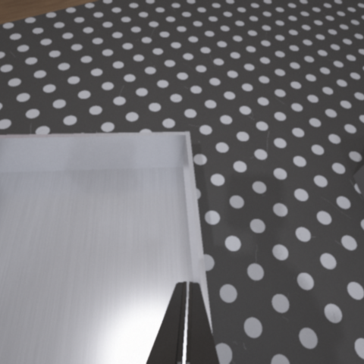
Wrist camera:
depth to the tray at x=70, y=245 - 0.179 meters
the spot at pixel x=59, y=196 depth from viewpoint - 0.196 meters
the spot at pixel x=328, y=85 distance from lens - 0.279 meters
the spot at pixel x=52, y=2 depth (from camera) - 0.490 meters
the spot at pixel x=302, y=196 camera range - 0.208 meters
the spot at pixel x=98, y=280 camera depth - 0.168 meters
